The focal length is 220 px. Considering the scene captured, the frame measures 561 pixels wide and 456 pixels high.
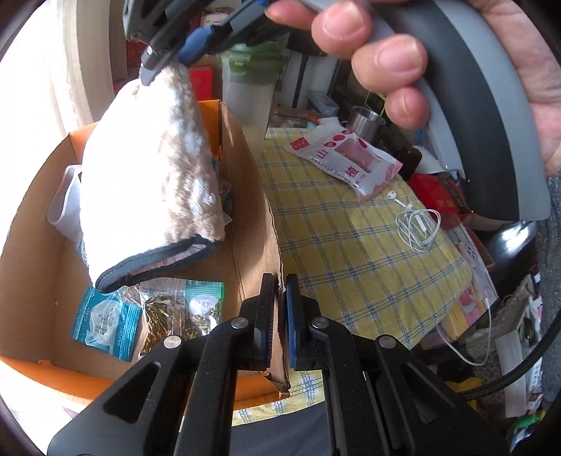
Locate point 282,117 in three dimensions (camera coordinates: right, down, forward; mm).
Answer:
(12, -388, 706)

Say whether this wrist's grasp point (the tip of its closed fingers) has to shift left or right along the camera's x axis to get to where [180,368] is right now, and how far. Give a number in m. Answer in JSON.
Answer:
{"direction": "left", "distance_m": 0.032}

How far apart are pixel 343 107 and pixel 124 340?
1017 mm

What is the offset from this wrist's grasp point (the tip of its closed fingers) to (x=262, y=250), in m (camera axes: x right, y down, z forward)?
(-0.011, -0.018, 0.015)

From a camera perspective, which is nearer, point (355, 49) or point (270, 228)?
point (355, 49)

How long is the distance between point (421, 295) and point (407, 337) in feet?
0.204

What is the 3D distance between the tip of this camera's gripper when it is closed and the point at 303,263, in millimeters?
92

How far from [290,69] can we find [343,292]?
105.1 cm

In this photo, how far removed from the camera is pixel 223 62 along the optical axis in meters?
0.188

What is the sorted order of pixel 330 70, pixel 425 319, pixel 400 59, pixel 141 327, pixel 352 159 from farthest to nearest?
pixel 330 70, pixel 352 159, pixel 425 319, pixel 141 327, pixel 400 59

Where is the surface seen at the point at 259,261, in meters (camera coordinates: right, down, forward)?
(-0.014, 0.024, 0.150)

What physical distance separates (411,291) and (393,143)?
1.552 ft

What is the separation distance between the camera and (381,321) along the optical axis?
189 mm

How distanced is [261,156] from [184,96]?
225mm

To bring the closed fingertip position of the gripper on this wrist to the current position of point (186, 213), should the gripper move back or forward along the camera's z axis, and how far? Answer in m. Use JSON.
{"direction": "back", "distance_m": 0.024}

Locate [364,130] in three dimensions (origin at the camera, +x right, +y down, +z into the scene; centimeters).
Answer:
(15.2, -17.1, 33.9)

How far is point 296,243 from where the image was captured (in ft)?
0.770

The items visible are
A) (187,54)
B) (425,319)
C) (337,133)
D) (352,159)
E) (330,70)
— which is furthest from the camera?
(330,70)

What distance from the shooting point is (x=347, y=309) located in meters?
0.194

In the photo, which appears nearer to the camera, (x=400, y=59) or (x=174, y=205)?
(x=400, y=59)

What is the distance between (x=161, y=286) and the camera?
15.8cm

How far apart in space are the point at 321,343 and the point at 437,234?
326 mm

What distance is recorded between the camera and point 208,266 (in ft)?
0.645

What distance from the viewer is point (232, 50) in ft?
0.560

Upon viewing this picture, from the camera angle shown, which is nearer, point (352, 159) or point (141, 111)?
point (141, 111)

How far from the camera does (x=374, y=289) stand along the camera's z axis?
21.2cm

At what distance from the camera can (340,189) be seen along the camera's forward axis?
0.303 meters
